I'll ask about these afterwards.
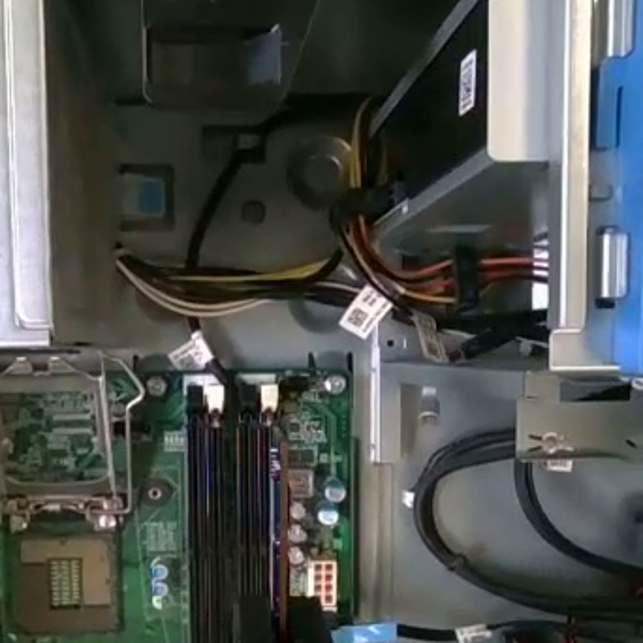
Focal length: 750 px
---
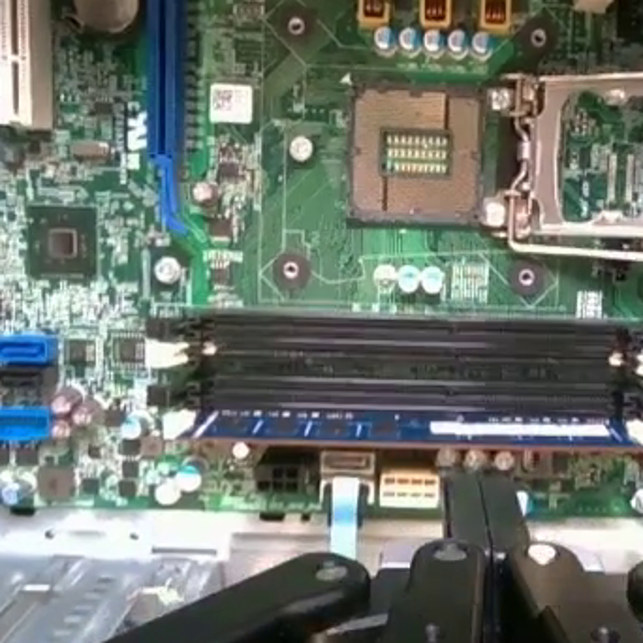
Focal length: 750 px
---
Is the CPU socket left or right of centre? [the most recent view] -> right
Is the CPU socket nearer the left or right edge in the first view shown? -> left
